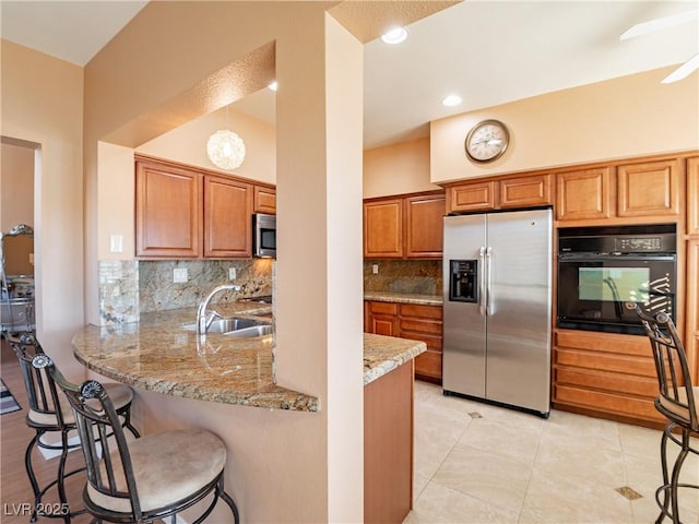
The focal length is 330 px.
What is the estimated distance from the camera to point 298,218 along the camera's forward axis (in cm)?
103

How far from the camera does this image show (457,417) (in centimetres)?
284

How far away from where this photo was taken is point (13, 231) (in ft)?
17.3

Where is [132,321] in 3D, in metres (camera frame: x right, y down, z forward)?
(-1.53, 0.42, 2.34)

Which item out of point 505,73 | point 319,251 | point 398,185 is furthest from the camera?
point 398,185

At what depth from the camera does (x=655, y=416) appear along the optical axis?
2.54 metres

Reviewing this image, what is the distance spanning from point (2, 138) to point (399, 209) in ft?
11.1

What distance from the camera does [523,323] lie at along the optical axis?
2.91 metres

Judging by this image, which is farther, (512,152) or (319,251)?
(512,152)

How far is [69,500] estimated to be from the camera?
1812 millimetres

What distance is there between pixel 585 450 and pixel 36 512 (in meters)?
3.32

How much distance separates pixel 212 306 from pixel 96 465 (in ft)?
7.08

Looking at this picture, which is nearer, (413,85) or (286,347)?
(286,347)

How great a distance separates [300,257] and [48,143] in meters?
2.29

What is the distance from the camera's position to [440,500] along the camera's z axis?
6.05ft

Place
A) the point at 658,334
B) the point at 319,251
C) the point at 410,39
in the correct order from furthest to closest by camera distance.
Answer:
the point at 410,39
the point at 658,334
the point at 319,251

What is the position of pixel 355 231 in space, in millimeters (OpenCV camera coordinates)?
(20, -98, 1079)

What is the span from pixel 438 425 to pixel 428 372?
0.87 metres

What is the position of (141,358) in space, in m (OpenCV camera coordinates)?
(-0.90, 0.42, 1.43)

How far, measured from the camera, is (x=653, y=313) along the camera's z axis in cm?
251

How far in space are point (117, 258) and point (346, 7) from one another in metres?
2.17

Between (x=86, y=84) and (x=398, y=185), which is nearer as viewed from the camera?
(x=86, y=84)

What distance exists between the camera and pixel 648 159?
100 inches
